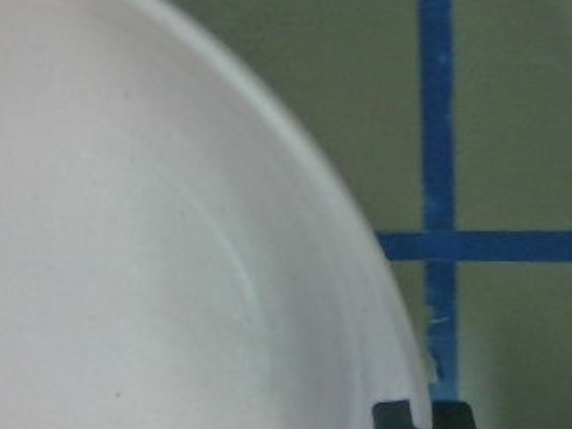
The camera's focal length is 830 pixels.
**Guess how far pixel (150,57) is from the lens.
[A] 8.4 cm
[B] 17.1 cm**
B

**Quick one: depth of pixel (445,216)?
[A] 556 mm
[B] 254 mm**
B

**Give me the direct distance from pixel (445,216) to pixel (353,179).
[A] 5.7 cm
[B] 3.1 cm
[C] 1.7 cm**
B

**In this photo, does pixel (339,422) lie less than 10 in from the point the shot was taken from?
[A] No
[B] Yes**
B

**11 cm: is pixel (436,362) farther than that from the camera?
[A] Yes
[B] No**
A

